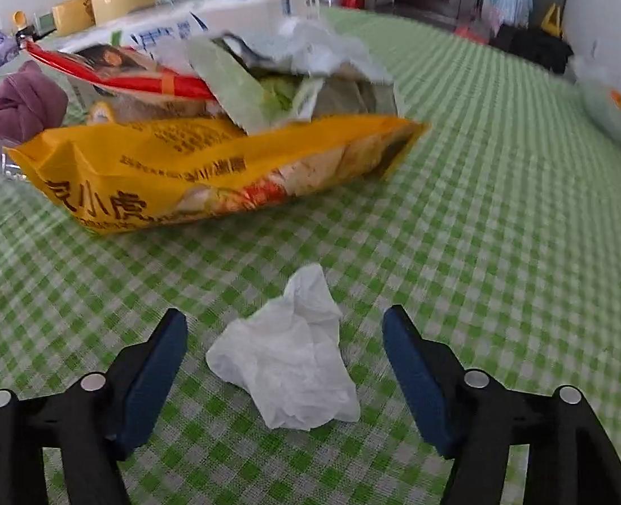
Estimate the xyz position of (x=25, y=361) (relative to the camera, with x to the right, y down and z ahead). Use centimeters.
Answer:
(-13.9, 5.9, 12.4)

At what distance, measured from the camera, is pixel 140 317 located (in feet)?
0.488

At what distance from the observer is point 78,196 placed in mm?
141

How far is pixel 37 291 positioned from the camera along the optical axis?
0.489 feet

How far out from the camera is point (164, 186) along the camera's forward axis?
137mm

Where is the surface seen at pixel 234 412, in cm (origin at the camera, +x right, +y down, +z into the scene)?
(-2.9, 6.5, 12.7)

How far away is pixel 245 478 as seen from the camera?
11.0 cm

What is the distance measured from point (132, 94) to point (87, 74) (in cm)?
3.3

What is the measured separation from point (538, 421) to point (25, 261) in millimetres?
248

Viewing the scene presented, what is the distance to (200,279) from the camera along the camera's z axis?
0.540ft

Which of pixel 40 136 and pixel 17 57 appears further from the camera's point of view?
pixel 17 57

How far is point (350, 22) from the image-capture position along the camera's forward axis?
46.6 centimetres

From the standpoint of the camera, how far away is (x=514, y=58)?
45.4 cm

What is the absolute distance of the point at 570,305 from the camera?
0.163m

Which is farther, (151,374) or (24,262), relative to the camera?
(24,262)

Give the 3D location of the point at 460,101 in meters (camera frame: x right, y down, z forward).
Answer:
(0.155, -0.147, 0.305)

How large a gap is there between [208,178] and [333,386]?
0.101 m

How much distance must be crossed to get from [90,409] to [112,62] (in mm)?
231

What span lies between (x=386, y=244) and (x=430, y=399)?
0.116 meters

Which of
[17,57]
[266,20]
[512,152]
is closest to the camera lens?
[266,20]

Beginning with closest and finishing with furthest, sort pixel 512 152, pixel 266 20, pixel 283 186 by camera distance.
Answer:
pixel 283 186 → pixel 266 20 → pixel 512 152

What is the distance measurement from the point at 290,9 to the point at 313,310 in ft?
0.743

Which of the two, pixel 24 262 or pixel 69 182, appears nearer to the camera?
pixel 69 182
